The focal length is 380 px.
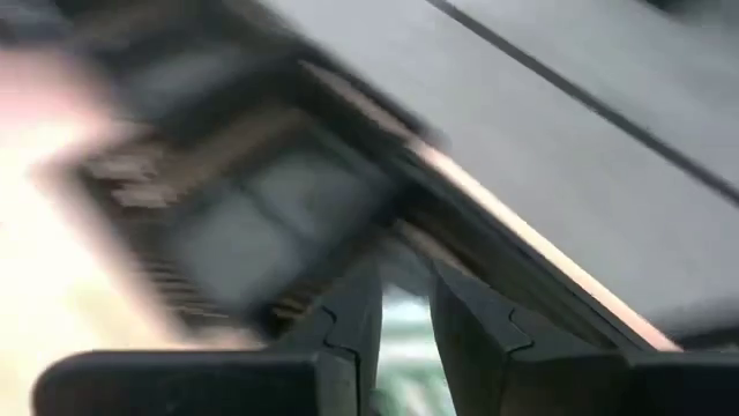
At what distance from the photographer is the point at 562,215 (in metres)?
1.184

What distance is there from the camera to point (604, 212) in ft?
3.948

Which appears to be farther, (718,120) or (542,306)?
(718,120)

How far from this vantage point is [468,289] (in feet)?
0.273

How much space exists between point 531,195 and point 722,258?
60.4cm

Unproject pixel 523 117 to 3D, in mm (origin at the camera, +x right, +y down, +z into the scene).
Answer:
(568, -339, 1387)

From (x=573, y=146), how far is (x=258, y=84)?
1.375 m

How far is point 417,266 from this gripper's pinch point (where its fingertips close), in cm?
11.5

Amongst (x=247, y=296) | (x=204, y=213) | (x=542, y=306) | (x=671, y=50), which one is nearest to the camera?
(x=542, y=306)

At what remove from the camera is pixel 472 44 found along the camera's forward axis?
62.23 inches

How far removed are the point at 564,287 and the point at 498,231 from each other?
4.2cm

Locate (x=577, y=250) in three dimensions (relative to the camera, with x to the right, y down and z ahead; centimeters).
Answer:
(62.5, 12.4, 112.4)

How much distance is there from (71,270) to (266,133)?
0.134 metres

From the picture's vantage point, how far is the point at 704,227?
47.63 inches

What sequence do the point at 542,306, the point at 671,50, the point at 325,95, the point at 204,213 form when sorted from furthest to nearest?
the point at 671,50
the point at 325,95
the point at 204,213
the point at 542,306

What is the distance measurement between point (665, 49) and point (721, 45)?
0.931ft

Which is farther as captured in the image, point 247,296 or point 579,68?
point 579,68

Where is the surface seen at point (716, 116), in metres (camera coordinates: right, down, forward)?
(1.371, -0.367, 1.474)

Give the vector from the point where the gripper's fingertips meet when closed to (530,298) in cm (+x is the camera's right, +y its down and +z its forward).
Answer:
(7.0, 2.6, 7.8)

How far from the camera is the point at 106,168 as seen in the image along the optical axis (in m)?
0.236

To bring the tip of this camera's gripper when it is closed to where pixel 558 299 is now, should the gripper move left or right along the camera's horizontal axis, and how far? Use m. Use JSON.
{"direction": "right", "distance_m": 0.078}

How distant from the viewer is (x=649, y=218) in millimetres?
1206

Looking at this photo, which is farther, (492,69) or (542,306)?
(492,69)

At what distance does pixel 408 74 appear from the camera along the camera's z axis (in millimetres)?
1455

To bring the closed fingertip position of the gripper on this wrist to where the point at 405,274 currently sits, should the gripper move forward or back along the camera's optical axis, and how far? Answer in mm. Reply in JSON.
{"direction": "forward", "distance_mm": 109}

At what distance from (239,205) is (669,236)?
140.2cm

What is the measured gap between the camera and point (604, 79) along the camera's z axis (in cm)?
153.3
